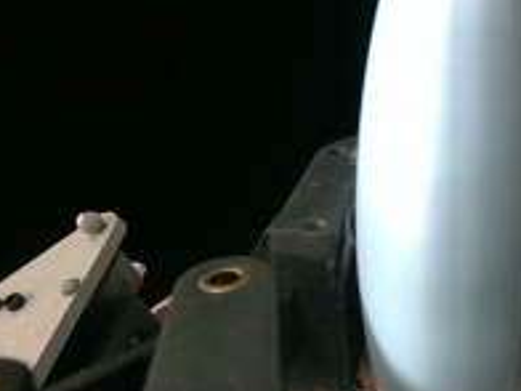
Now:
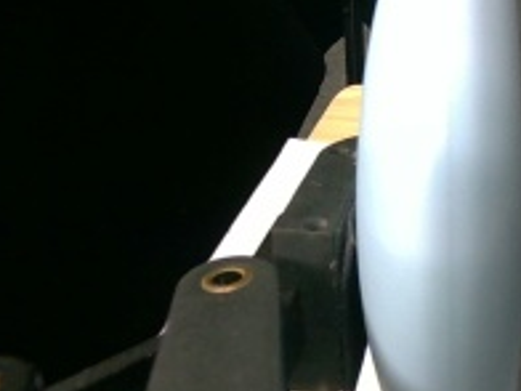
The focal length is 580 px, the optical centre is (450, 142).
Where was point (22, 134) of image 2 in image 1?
[244, 23]
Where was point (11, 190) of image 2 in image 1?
[240, 74]
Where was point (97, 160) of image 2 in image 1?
[304, 47]
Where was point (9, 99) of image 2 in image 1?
out of view
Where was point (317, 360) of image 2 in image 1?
on the gripper
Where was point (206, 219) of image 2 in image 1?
hidden
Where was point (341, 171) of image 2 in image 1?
on the gripper
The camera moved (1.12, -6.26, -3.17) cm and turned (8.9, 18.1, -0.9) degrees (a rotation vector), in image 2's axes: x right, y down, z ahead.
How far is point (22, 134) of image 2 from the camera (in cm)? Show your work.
Same point in image 1: (244, 23)
Lens distortion: small
With the camera's turn undone = (244, 23) rotated by (-8.9, -18.1, 0.9) degrees = (12, 97)
Disparity in y = 97 - 134 = -37 px
Pixels from centre = 97 - 142 = -45 px
Depth = (focal length · move down - pixels from centre · move ahead) / disparity = (580 · (-6.26) - (-45) · (-3.17)) / (-37) = (-3630.8 - 142.65) / (-37) = -3773.45 / (-37) = 102.0 cm
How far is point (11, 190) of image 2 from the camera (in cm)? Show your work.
Same point in image 1: (240, 74)
Lens distortion: small
With the camera's turn undone = (240, 74) rotated by (-8.9, -18.1, 0.9) degrees = (0, 155)
Disparity in y = 155 - 190 = -35 px
Pixels from centre = 155 - 142 = 13 px
Depth = (focal length · move down - pixels from centre · move ahead) / disparity = (580 · (-6.26) - 13 · (-3.17)) / (-35) = (-3630.8 - (-41.21)) / (-35) = -3589.59 / (-35) = 102.6 cm
